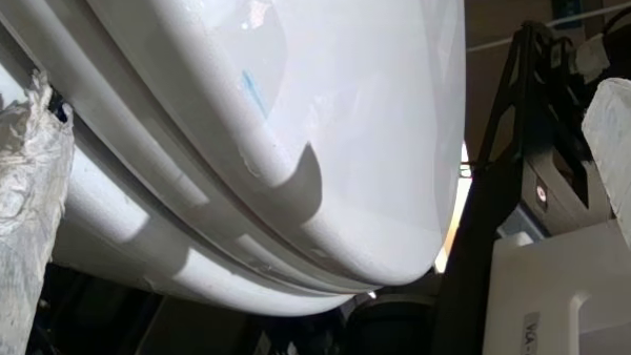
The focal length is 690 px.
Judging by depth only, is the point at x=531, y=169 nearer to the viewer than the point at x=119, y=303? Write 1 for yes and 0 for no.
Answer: 0
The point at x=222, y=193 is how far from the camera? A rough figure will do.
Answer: 15cm
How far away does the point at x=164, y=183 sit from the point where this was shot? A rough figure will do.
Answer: 14cm
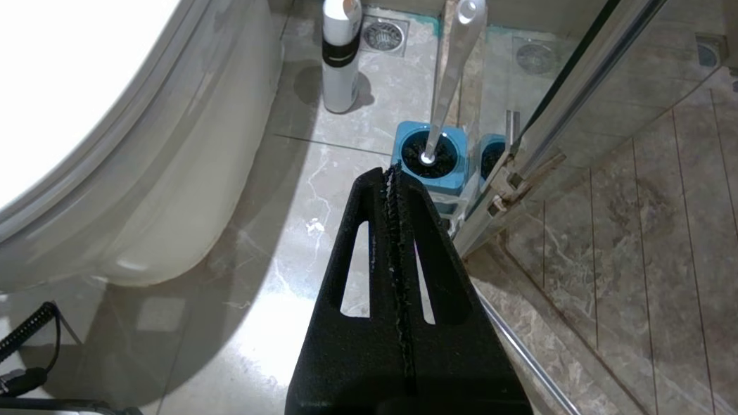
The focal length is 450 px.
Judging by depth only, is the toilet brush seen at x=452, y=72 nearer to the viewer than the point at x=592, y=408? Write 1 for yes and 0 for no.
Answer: 1
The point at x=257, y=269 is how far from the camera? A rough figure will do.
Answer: 72cm
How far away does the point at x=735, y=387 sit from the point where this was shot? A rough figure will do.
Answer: 69cm
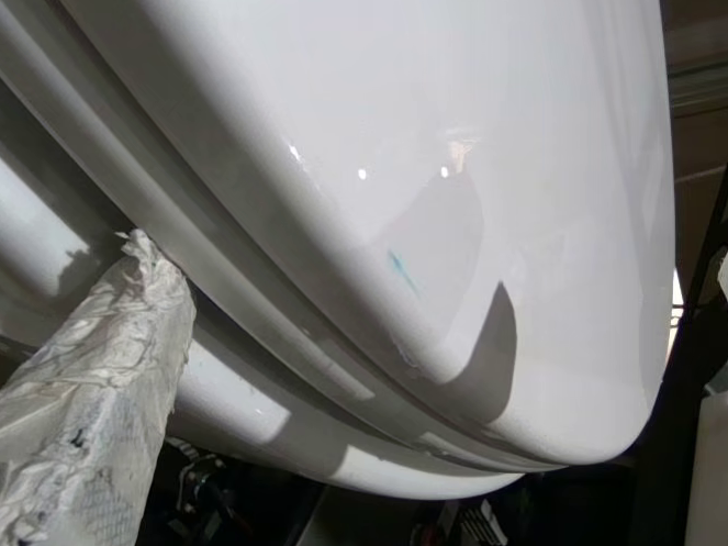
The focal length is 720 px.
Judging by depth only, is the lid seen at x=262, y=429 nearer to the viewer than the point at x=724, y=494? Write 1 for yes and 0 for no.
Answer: 1
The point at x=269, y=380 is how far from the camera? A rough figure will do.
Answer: 14cm
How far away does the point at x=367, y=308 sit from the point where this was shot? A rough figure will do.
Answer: 13cm
